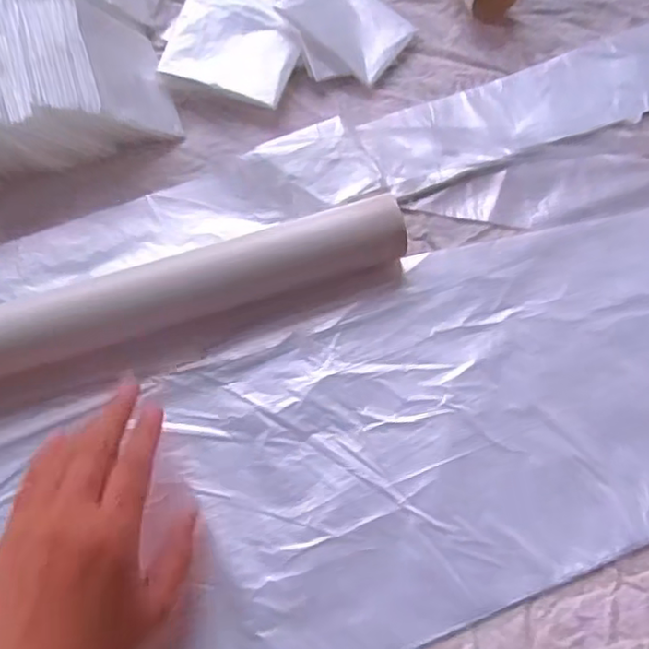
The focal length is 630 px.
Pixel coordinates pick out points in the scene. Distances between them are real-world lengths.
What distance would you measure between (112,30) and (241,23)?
0.086 m

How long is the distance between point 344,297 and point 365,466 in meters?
0.103

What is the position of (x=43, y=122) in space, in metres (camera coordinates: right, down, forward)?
(-0.167, -0.120, 0.386)

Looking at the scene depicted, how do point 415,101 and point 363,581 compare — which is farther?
point 415,101

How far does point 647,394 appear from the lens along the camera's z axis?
366 millimetres

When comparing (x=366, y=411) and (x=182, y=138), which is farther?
(x=182, y=138)

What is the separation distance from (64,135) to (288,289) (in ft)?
0.553

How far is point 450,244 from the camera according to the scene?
40.9cm

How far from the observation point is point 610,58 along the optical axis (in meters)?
0.460

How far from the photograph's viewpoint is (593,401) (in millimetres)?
366

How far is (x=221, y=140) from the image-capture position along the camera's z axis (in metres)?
0.436

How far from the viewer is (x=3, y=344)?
0.363m

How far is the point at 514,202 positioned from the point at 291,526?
25.0 centimetres

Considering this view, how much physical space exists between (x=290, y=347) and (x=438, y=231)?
4.84 inches

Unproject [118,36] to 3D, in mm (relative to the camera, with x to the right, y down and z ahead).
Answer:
(-137, -191, 434)

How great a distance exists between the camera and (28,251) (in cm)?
39.3

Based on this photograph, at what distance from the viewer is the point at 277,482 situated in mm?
347

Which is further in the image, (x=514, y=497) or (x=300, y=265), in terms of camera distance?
(x=300, y=265)

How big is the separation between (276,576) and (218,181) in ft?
0.801

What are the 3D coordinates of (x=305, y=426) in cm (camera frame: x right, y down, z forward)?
(-1.1, 5.9, 35.9)

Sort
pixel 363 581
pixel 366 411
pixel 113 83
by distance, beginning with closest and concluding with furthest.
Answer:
1. pixel 363 581
2. pixel 366 411
3. pixel 113 83

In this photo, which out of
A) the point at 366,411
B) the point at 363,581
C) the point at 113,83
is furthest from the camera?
the point at 113,83

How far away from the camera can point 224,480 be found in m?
0.348
